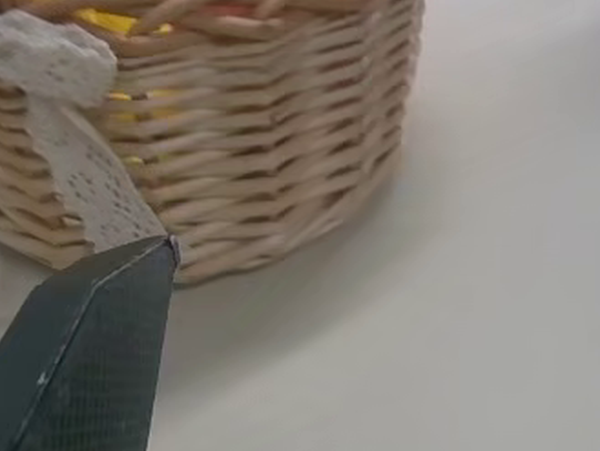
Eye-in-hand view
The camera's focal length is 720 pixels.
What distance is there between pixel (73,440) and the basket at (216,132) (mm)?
About 124 mm.

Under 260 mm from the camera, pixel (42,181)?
Yes.

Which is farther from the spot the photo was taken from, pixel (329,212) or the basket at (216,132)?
Pixel (329,212).

